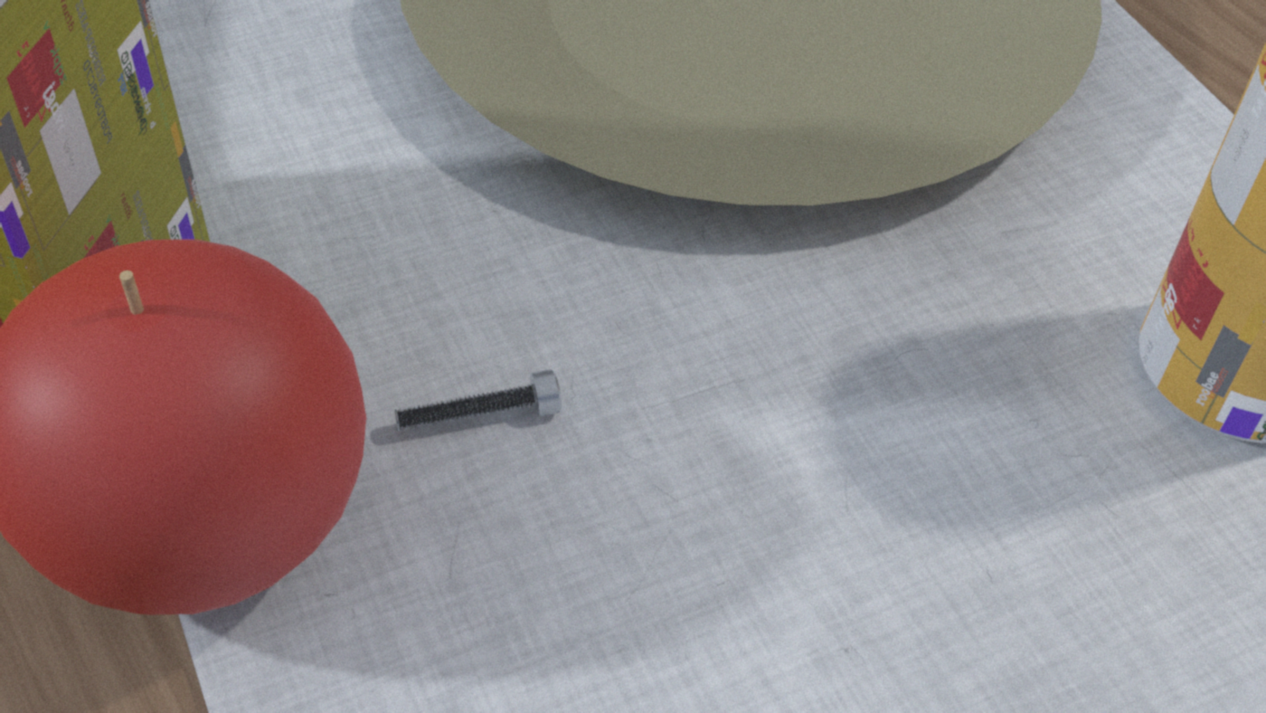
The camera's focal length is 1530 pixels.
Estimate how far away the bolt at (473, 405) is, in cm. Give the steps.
True size ~ 4.1 cm
Opposite edges: (396, 419), (559, 390)
Apparent size = sqrt((559 - 396)**2 + (419 - 390)**2) = 166 px
Distance from the camera = focal length * true size / apparent size = 1530 * 4.1 / 166 = 37.8 cm
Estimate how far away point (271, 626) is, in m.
0.351
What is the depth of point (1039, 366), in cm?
40.8
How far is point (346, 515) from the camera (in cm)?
37.1
